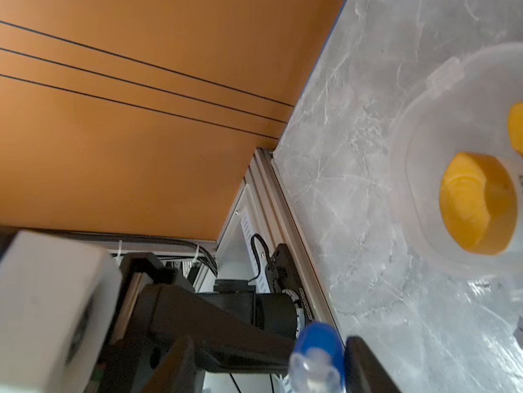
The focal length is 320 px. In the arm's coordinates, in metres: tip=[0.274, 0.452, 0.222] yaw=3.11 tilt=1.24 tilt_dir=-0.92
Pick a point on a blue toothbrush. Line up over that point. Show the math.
Blue toothbrush: at (315, 366)
Going straight down, the gripper lands at: (270, 353)
Error right in the picture ≈ 0.014 m
Error up in the picture ≈ -0.002 m
Picture right, in the arm's axes = (cos(yaw), sin(yaw)) = (cos(3.11), sin(3.11)) = (-1.000, 0.032)
Picture up, in the arm's axes = (-sin(yaw), cos(yaw)) = (-0.032, -1.000)
Move = error right × picture right + error up × picture up = 0.014 × (-1.000, 0.032) + (-0.002) × (-0.032, -1.000) = (-0.014, 0.002) m
New position = tip + move = (0.274, 0.452) + (-0.014, 0.002) = (0.260, 0.454) m
Distance to move = √((-0.014)² + 0.002²) = 0.014 m
Lined up already (within 0.02 m)? 0.014 < 0.02, so yes
